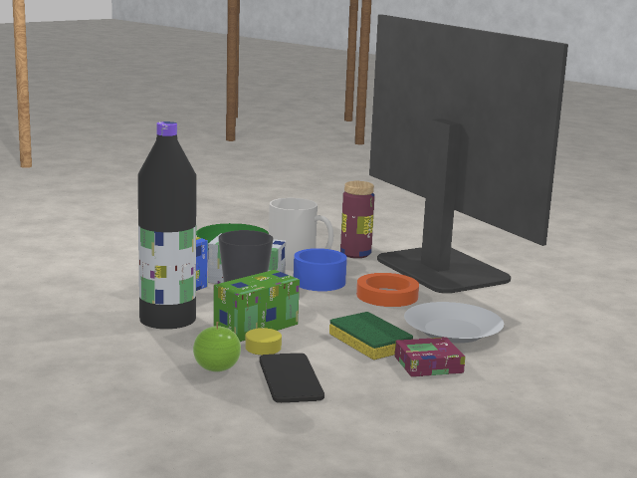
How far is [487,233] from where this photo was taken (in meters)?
2.11

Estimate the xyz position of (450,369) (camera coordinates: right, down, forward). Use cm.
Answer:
(18.7, 18.5, 141.8)

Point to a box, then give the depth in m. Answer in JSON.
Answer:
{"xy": [257, 303], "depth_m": 1.507}

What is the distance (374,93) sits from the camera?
6.526 ft

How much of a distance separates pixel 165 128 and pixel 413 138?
57.9 centimetres

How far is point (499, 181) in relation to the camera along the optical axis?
5.542ft

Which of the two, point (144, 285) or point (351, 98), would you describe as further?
point (351, 98)

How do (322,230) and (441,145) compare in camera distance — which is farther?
(322,230)

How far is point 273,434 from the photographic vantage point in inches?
48.41

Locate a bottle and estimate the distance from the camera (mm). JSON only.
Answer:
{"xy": [167, 234], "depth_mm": 1496}

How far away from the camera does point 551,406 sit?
4.376 feet

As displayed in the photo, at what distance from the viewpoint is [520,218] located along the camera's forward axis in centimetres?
165.4

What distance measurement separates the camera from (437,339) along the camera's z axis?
147.4cm

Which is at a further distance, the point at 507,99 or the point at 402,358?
the point at 507,99

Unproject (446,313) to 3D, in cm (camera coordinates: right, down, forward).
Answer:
(20.7, 12.0, 162.5)

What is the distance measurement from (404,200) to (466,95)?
0.63 metres

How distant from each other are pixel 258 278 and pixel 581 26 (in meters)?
3.30

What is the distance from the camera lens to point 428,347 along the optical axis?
4.737 ft

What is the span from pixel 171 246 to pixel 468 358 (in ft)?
1.55
